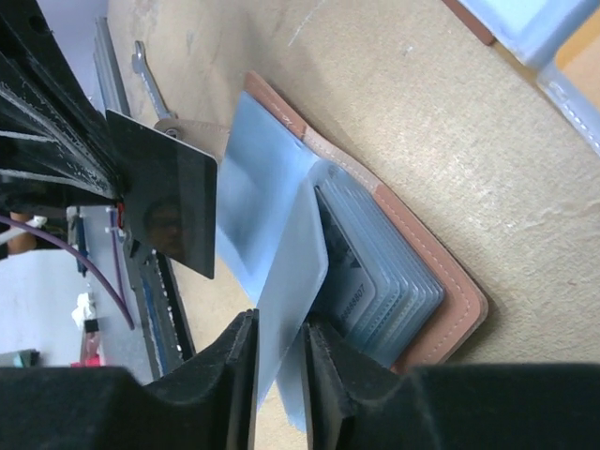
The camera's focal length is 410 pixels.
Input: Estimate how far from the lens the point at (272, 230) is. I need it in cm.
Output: ~19.5 centimetres
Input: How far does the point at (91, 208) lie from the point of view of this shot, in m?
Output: ~0.796 metres
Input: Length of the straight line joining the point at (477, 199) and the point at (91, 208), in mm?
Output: ~822 millimetres
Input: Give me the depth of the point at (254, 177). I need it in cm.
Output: ~20.2 centimetres
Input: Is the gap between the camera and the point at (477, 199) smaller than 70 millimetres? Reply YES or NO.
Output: NO
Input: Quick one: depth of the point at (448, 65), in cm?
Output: ~12.6 centimetres
